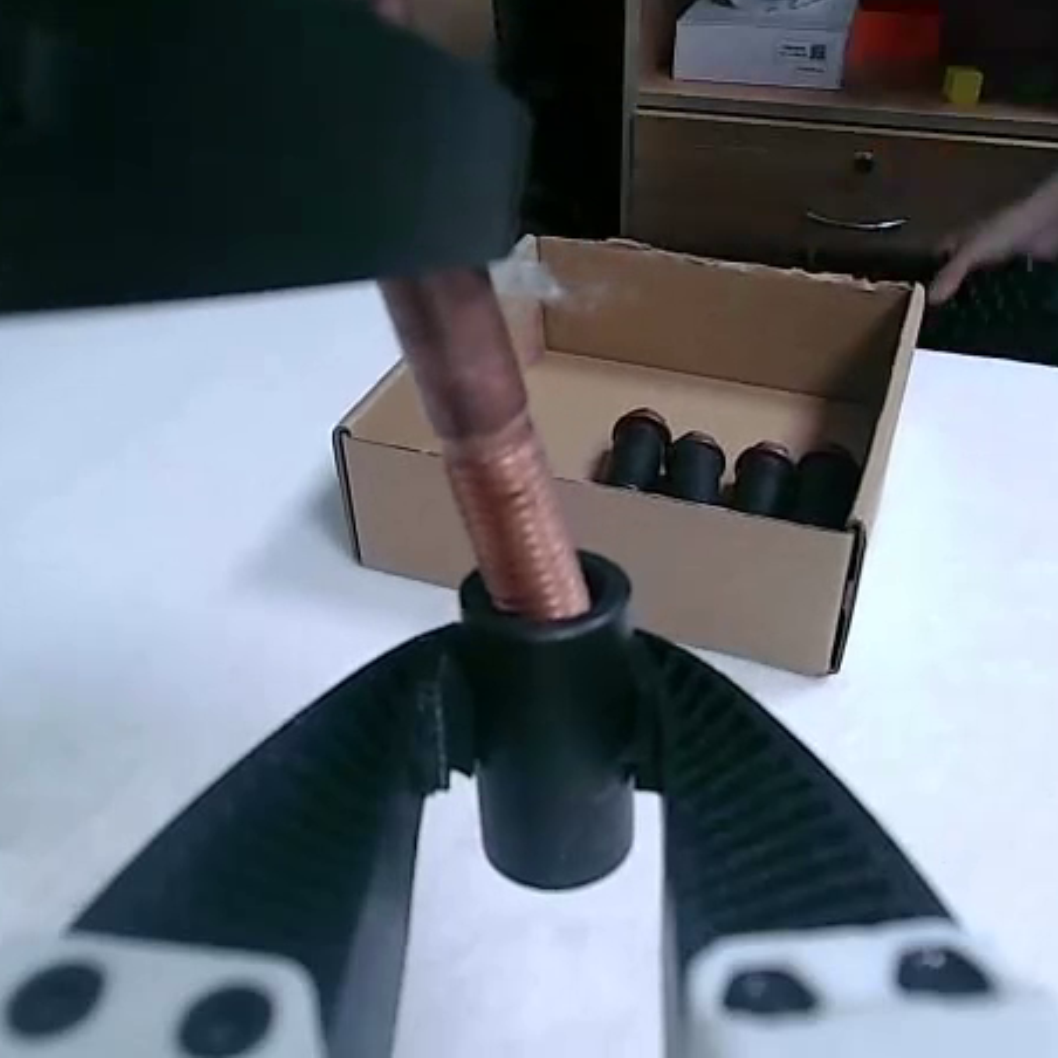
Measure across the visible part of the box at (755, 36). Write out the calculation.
True span ≈ 18.0 cm
Endpoints: (677, 36), (846, 38)
Span in the image = √((846 - 677)² + (38 - 36)²) = 169 px
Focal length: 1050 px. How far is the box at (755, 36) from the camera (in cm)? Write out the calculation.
Depth = focal length × true span / span in the image = 1050 × 18.0 / 169 = 111.8 cm
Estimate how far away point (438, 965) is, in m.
0.223
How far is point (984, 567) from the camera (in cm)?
32.8
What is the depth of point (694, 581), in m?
0.285
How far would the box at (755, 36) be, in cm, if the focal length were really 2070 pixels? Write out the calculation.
Depth = focal length × true span / span in the image = 2070 × 18.0 / 169 = 220.5 cm
